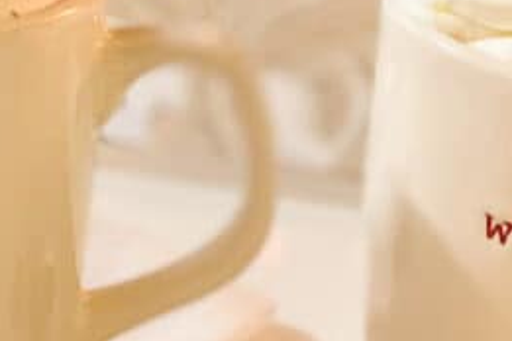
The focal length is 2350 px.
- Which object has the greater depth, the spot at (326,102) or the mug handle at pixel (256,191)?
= spot at (326,102)
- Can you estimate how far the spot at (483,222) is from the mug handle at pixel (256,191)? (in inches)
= 2.6
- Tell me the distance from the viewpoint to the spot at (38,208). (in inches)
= 18.0
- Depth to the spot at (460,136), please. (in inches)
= 17.2
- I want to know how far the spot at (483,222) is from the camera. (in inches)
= 17.1
